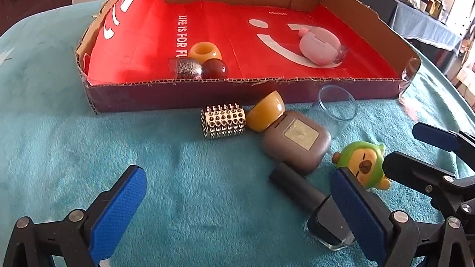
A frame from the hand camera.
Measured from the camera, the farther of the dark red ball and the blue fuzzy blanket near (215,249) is the dark red ball.
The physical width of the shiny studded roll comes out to 1.3 in.
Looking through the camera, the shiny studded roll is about 6.4 in away.
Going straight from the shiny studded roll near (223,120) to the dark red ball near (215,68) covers 2.3 in.
